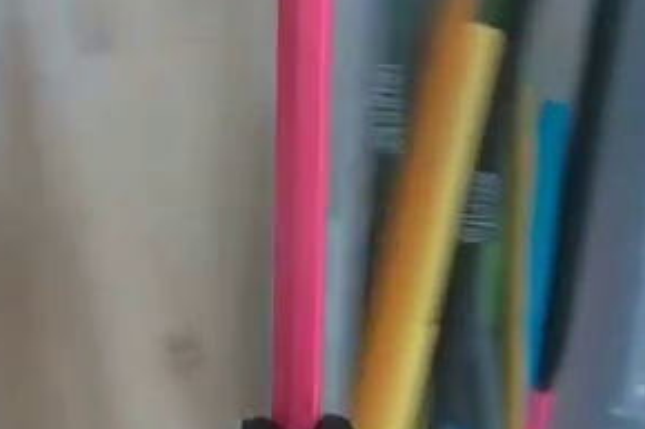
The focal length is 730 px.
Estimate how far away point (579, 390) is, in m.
0.24
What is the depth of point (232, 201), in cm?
17.4
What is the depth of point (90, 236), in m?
0.16
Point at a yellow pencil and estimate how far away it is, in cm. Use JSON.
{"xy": [468, 43], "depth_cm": 17.5}
